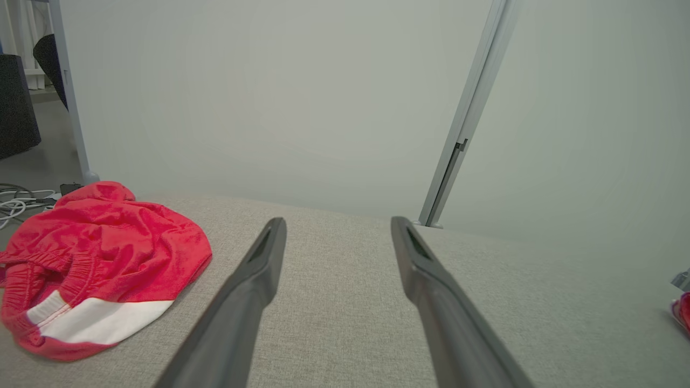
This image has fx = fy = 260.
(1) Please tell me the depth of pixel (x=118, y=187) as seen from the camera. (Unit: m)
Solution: ~0.378 metres
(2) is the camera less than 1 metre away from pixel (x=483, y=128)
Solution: yes
